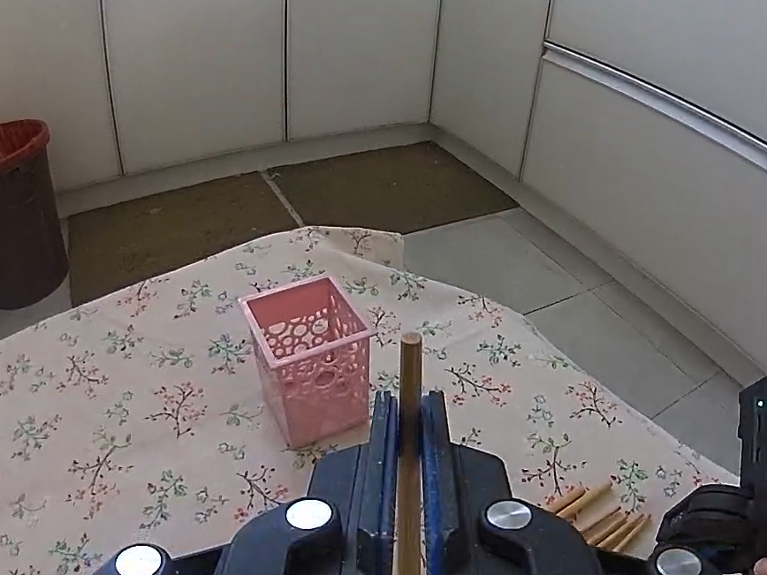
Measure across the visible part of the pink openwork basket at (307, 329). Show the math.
Actual size ≈ 11.7 cm
Edge pixels: (295, 283), (336, 432)
Size in the image = √((336 - 295)² + (432 - 283)²) = 155 px
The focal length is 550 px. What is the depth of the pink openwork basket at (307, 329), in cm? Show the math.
Distance from the camera = focal length × actual size / size in the image = 550 × 11.7 / 155 = 41.5 cm
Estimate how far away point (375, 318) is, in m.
0.534
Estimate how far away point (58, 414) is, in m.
0.388
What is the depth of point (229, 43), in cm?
105.9
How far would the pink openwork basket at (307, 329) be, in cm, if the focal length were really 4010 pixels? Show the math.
Distance from the camera = focal length × actual size / size in the image = 4010 × 11.7 / 155 = 302.7 cm
